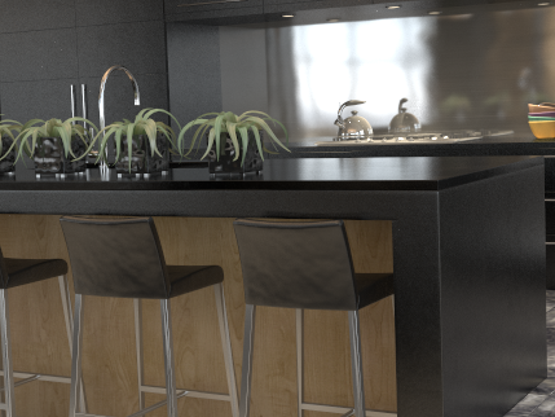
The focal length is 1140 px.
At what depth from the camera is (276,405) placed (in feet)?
14.1

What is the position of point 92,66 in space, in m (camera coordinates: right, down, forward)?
(-1.24, -0.95, 7.61)

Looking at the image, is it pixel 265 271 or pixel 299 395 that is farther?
pixel 299 395

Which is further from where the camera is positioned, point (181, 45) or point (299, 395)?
point (181, 45)

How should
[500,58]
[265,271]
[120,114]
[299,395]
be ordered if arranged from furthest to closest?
[120,114] > [500,58] > [299,395] > [265,271]

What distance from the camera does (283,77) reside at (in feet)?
25.4

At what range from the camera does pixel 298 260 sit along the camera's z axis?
345cm

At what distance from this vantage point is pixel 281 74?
7.74 m

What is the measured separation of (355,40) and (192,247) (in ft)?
11.2

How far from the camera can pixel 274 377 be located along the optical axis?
169 inches

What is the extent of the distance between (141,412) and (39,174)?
3.30ft

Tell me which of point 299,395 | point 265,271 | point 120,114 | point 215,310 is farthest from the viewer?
point 120,114

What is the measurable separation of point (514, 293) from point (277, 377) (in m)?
0.93

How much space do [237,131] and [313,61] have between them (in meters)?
3.82

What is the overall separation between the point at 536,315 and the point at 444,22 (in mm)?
3299

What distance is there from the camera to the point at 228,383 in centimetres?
412

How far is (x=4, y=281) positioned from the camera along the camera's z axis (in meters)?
4.07

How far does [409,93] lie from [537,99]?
32.0 inches

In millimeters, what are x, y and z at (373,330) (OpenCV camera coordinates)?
(339, 436, 4096)

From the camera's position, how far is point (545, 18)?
6.91 m

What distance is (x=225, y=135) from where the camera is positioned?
12.8ft

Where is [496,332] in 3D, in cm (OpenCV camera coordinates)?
(72, 41, 384)
